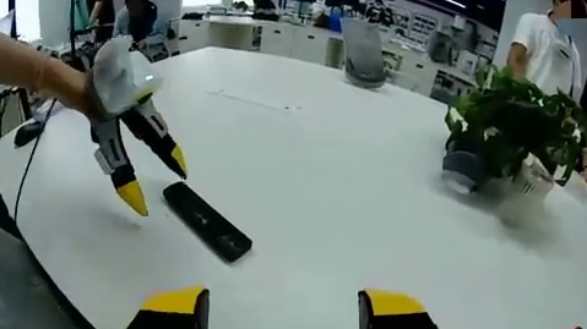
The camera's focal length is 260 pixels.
measured depth of the black remote near <213, 229>: 30.5 centimetres
breadth of the black remote near <213, 229>: 3.8 centimetres
